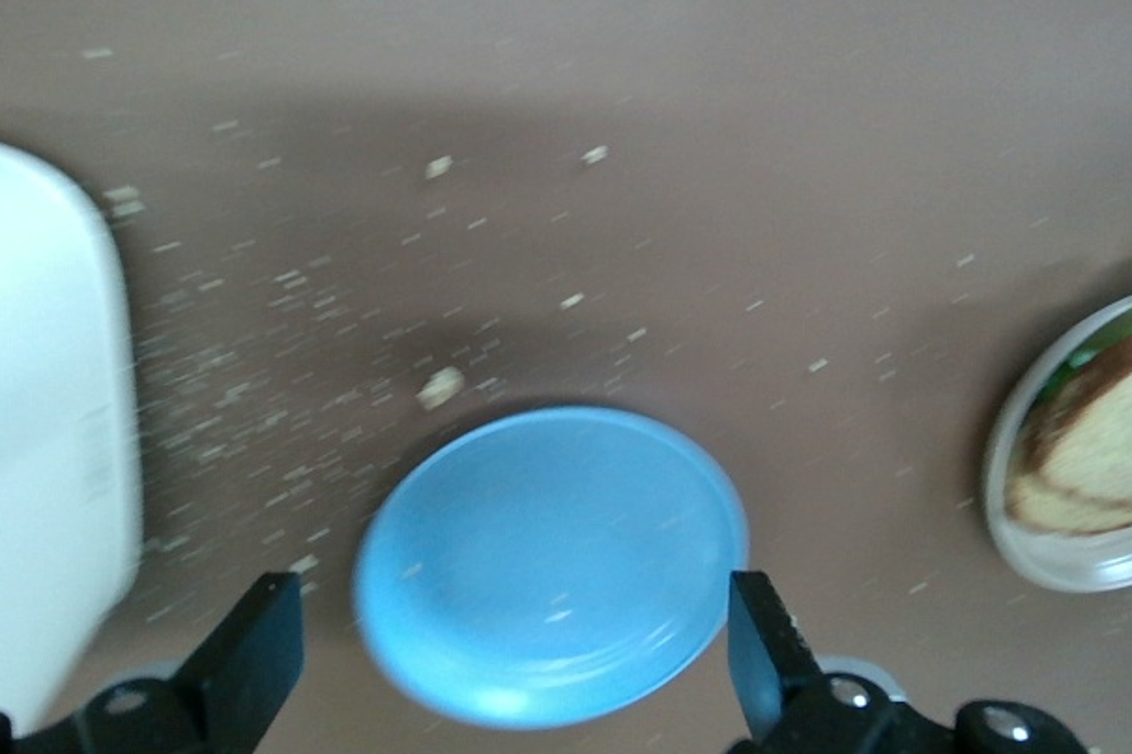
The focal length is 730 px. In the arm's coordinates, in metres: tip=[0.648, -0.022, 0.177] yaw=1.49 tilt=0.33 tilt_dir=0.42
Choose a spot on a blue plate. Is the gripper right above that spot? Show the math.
Blue plate: at (543, 571)
Going straight down, the gripper lands at: (472, 299)
Offset right in the picture ~ 0.028 m
Offset up in the picture ~ -0.157 m
Picture right, in the arm's axes = (cos(yaw), sin(yaw)) = (cos(1.49), sin(1.49)) = (0.081, 0.997)
Picture up, in the arm's axes = (-sin(yaw), cos(yaw)) = (-0.997, 0.081)
Move = offset right * picture right + offset up * picture up = 0.028 * (0.081, 0.997) + (-0.157) * (-0.997, 0.081) = (0.159, 0.015) m
Goal = tip + move = (0.648, -0.022) + (0.159, 0.015) = (0.807, -0.007) m
Distance to move = sqrt(0.159**2 + 0.015**2) = 0.160 m
Lined up (within 0.02 m)? 0.160 >= 0.02, so no
